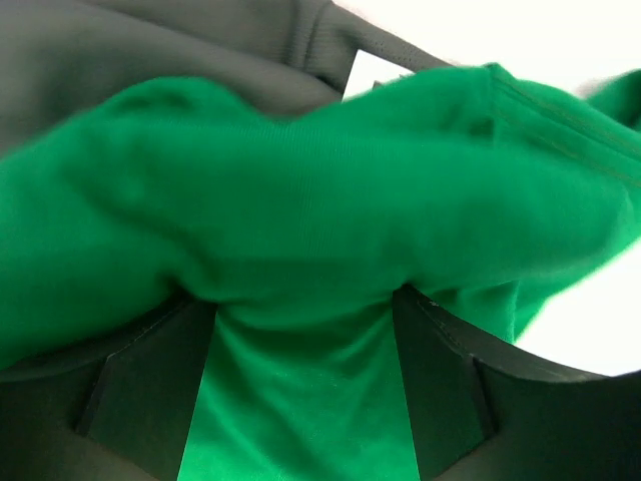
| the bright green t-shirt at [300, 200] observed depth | 0.102 m. |
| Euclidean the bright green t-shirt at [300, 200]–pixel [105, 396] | 0.061 m. |
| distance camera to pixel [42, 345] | 0.090 m. |
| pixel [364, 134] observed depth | 0.109 m. |
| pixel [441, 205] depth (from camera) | 0.112 m. |
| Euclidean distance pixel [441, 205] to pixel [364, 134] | 0.030 m. |
